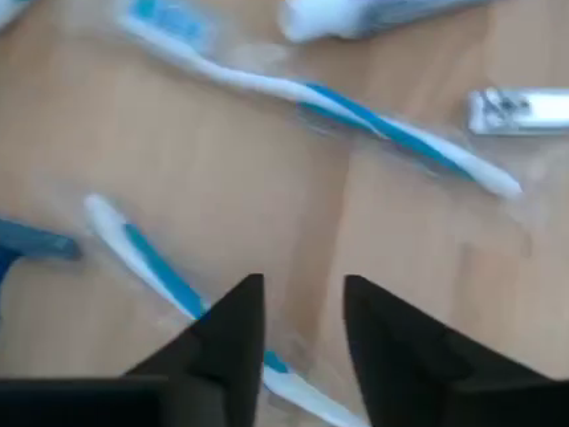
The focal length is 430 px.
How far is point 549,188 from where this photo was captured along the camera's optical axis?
0.168 meters

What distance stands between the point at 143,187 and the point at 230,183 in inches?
1.20

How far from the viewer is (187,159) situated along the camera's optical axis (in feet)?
0.507

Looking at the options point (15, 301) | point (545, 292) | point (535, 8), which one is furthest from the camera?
point (535, 8)

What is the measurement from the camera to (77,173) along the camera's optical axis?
0.149 meters

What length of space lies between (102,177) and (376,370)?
11.5 cm

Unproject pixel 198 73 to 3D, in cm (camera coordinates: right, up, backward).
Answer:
(-3.3, 5.3, -16.1)

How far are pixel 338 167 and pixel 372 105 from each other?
28 millimetres

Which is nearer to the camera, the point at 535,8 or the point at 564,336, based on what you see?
the point at 564,336

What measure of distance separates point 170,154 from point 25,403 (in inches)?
5.03

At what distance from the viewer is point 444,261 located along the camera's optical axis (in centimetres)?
15.8

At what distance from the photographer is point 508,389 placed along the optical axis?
0.147 ft

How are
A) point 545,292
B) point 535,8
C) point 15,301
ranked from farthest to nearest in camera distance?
1. point 535,8
2. point 545,292
3. point 15,301

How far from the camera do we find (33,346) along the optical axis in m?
0.137

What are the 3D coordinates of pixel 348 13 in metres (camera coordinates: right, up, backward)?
(0.023, 0.072, -0.157)

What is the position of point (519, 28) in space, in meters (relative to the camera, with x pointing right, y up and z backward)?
(0.096, 0.076, -0.180)

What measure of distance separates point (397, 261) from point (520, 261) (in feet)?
0.155

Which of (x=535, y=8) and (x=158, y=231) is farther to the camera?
(x=535, y=8)

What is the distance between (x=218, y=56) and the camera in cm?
16.1

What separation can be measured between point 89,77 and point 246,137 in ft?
0.203

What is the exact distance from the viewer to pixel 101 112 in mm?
154

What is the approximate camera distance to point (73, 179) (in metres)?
0.148

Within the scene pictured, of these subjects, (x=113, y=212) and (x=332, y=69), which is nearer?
(x=113, y=212)
